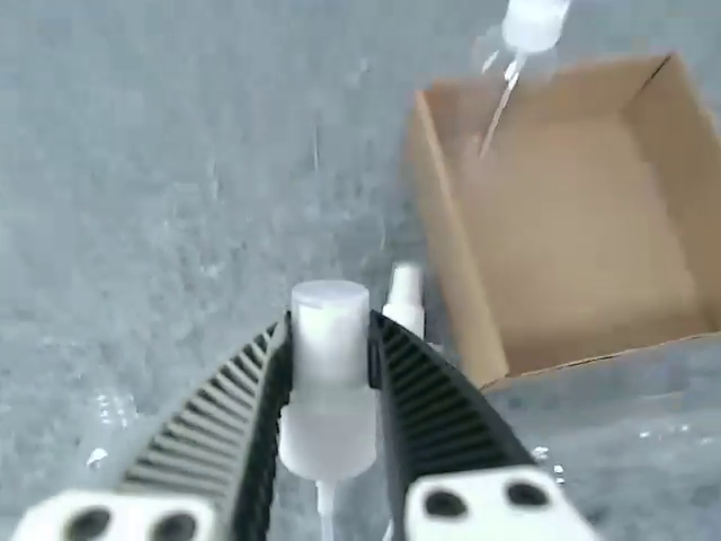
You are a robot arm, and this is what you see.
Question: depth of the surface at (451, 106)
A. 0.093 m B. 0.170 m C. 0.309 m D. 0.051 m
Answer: C

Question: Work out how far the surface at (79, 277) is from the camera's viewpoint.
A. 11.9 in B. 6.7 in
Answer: A

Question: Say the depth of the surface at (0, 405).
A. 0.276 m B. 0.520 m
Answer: A

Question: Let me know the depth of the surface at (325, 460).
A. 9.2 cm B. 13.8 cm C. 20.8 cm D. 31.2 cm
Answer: B

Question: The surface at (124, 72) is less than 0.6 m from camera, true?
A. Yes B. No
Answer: A

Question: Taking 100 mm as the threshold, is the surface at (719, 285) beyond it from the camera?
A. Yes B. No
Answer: A

